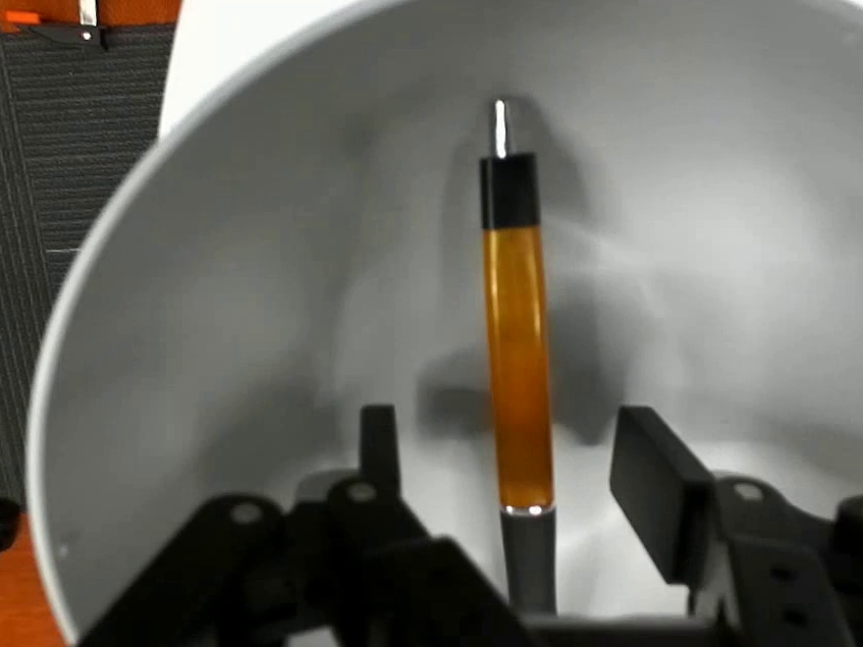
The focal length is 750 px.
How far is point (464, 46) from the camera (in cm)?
11.5
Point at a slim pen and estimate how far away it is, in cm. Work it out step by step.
Location: (520, 368)
Edges: (489, 359), (547, 356)
Span in the image = √((547 − 489)² + (359 − 356)²) = 58 px
Actual span ≈ 1.2 cm
Depth = focal length × actual span / span in the image = 750 × 1.2 / 58 = 15.5 cm
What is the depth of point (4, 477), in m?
1.019
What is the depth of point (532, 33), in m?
0.115
